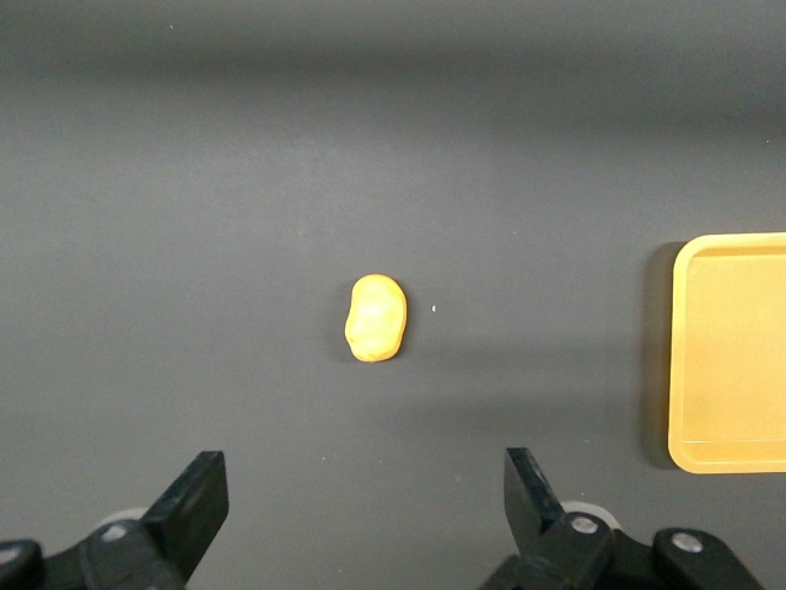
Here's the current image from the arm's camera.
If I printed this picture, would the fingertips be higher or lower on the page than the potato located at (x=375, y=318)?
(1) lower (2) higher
1
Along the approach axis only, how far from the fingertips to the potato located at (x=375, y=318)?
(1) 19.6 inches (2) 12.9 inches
2
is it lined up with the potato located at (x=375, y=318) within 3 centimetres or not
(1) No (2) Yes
2
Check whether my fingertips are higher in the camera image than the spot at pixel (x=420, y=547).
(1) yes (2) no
1
